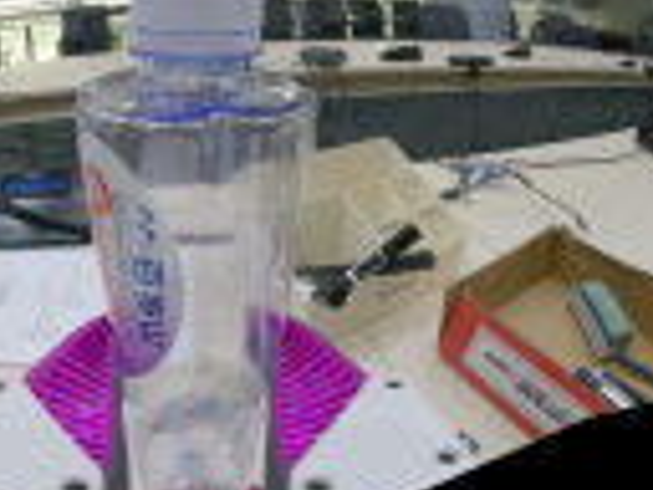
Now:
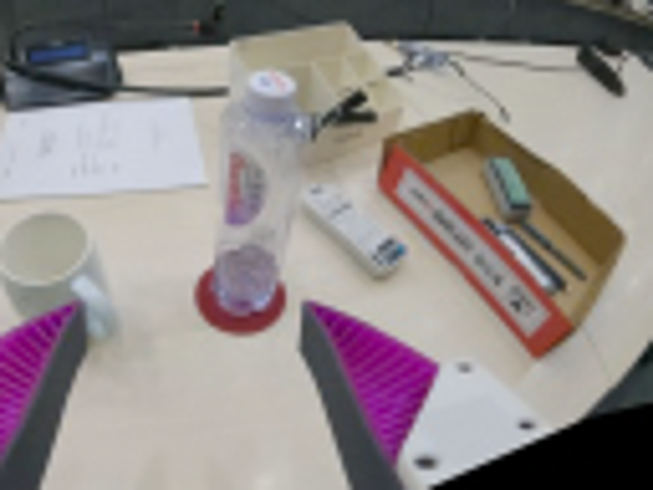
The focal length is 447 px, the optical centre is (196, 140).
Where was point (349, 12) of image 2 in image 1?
[391, 131]
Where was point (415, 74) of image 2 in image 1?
[474, 193]
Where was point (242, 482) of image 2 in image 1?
out of view
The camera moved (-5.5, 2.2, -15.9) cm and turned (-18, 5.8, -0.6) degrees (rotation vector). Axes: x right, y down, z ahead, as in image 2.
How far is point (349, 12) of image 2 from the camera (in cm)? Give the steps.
Same point in image 1: (391, 131)
Lens distortion: too large to triangulate
Depth by eye ≈ 232.0 cm
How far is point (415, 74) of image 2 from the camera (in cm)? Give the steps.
Same point in image 1: (474, 193)
Lens distortion: too large to triangulate
Depth by eye ≈ 82.2 cm
